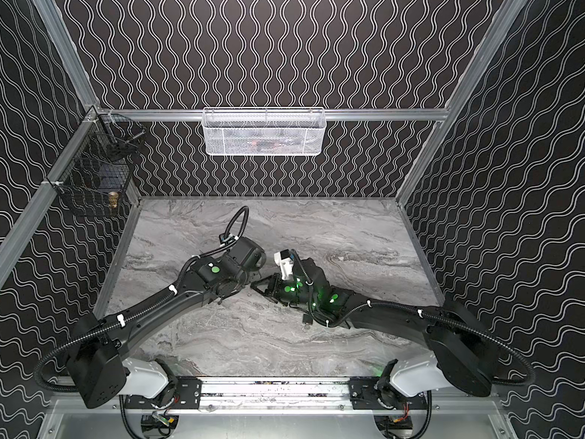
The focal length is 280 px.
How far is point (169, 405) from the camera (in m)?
0.728
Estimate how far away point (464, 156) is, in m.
0.886
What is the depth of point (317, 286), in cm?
61.4
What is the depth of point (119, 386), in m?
0.454
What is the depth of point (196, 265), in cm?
55.6
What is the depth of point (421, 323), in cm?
48.0
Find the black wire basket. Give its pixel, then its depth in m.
(94, 181), 0.948 m
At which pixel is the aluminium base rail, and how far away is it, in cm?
(279, 394), 77.0 cm
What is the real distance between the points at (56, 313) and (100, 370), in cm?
50.6
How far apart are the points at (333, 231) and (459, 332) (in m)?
0.638
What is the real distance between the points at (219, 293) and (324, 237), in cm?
65.8
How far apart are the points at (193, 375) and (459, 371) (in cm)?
64.1
